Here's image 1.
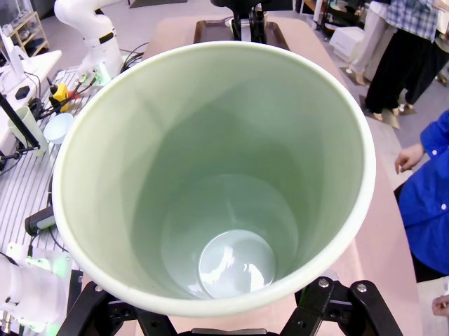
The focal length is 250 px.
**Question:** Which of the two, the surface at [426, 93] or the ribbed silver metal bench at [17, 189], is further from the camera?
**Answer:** The surface at [426, 93], it's more distant.

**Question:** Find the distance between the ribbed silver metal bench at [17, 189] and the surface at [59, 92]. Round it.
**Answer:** The distance is about 36 cm.

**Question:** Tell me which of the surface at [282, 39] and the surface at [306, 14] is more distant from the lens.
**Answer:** My answer is the surface at [306, 14].

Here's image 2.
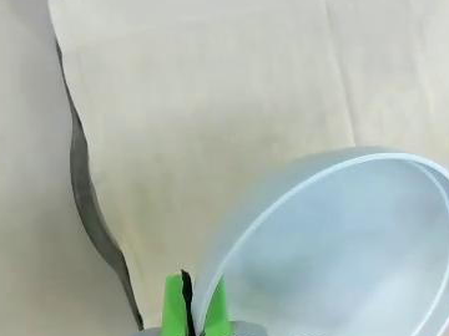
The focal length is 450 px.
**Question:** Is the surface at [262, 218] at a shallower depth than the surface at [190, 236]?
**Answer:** Yes.

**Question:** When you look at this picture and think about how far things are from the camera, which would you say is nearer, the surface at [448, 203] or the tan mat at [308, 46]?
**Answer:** It's the surface at [448, 203].

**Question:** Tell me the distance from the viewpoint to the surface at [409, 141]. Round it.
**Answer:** Close to 35 cm.

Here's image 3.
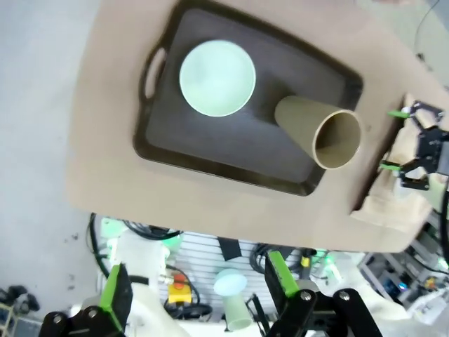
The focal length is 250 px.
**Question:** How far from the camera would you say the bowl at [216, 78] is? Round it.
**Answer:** 38 cm or so.

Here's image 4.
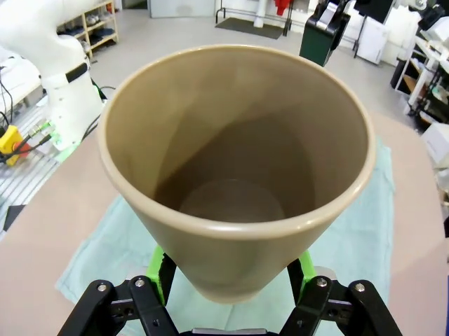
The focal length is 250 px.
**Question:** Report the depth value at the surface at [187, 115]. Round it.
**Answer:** About 12 cm from the camera.

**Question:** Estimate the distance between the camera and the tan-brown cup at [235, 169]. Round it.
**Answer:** Looks like 15 cm.

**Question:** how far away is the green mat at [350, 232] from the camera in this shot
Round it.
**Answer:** 28 cm from the camera.

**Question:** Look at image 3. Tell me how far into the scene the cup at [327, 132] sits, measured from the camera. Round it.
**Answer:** It's roughly 40 cm from the lens.

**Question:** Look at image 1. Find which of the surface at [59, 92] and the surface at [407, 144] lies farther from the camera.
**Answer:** The surface at [407, 144], by depth.

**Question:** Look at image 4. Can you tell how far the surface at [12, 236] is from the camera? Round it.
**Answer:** It's roughly 25 cm from the lens.

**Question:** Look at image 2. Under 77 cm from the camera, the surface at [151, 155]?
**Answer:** Yes.

